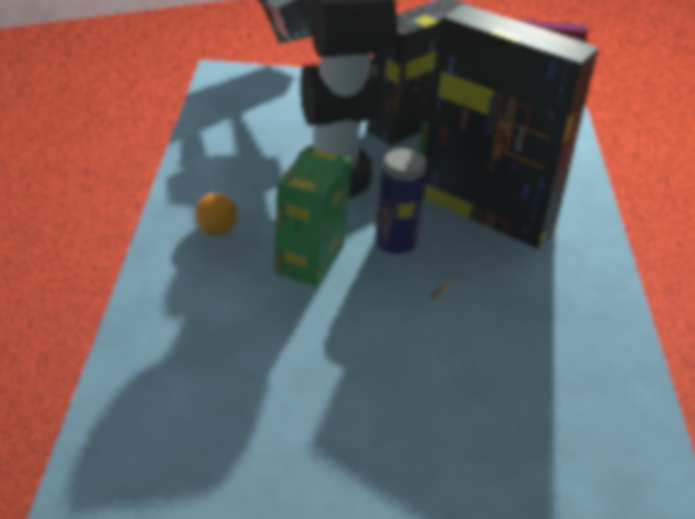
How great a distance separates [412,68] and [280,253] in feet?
1.364

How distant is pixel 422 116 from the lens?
5.206 ft

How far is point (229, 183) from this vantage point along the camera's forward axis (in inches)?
57.43

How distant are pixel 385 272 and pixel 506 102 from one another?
28.0cm

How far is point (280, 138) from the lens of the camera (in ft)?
5.148

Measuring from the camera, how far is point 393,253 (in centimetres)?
134.4

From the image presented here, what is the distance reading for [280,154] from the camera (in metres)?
1.530

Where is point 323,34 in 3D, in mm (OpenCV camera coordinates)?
(-31, -295, 1243)

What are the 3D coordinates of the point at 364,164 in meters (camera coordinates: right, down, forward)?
(0.026, -0.146, 1.461)

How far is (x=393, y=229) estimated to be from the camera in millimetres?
1319

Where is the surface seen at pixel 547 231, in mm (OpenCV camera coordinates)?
(281, -42, 1380)

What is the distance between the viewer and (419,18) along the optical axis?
149.2 centimetres

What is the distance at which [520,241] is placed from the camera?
1.393 metres

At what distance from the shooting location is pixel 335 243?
130.8cm

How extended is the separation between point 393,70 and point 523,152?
28.5 cm
